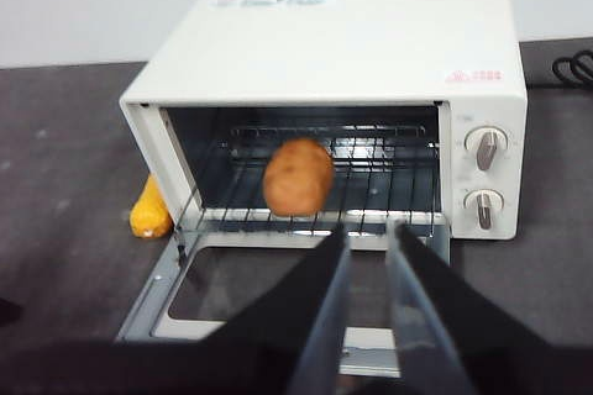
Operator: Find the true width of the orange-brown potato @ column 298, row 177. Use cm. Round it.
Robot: ~6 centimetres
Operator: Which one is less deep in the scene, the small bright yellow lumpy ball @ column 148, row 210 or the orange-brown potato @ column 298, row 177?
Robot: the orange-brown potato
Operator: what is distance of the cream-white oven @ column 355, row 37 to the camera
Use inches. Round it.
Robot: ~22 inches
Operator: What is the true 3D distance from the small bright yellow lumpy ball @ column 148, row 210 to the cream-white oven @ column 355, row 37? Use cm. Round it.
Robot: ~30 centimetres
